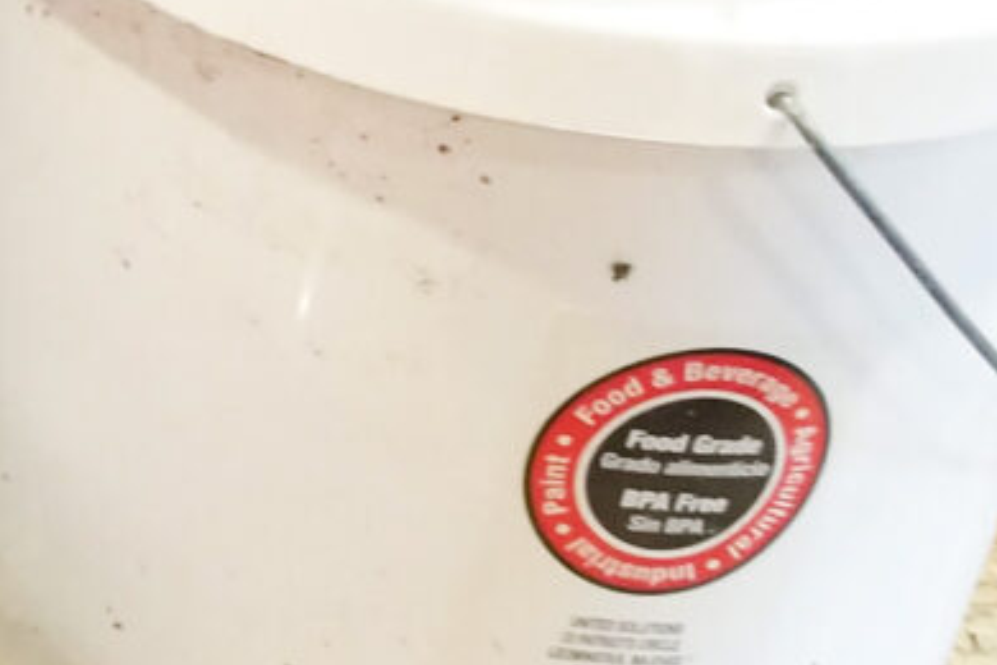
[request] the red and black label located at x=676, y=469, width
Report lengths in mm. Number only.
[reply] 55
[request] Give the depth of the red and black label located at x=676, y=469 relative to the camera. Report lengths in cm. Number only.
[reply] 70.6
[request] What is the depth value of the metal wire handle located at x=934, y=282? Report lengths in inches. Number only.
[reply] 27.0
